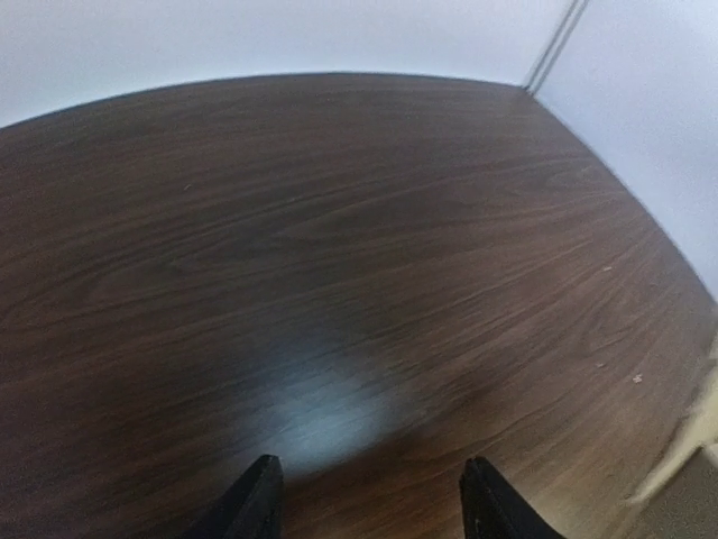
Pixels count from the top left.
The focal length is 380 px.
is the surface at (366, 32) further away than 35 cm from cam
Answer: Yes.
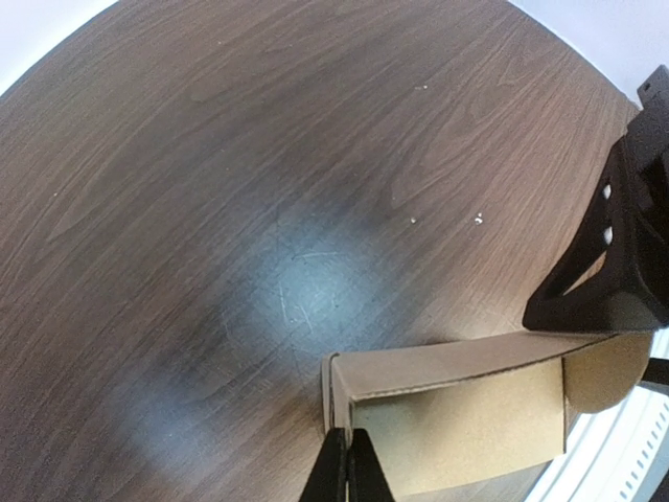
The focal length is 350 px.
is the surface at (176, 253) further away than 30 cm from cam
Answer: No.
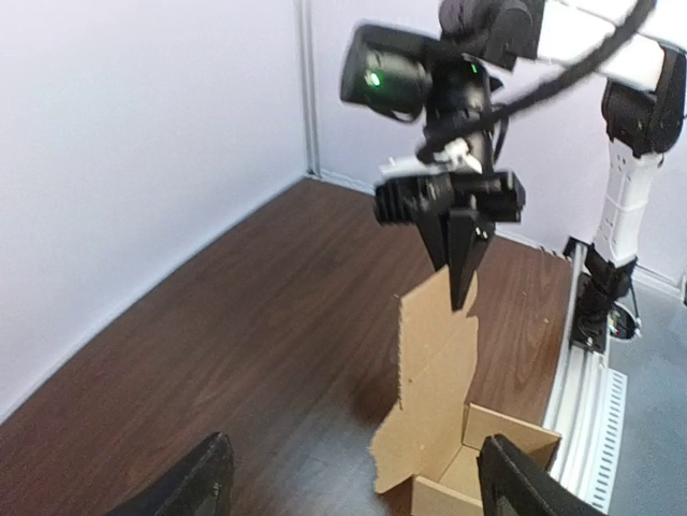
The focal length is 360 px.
is the surface at (471, 18) further away than 8 cm from cam
Answer: Yes.
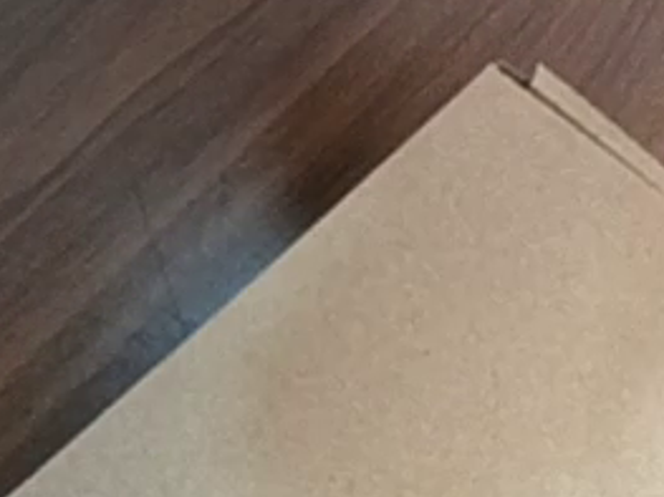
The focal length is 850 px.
is the surface at (54, 192) further away than 25 cm from cam
Answer: No.
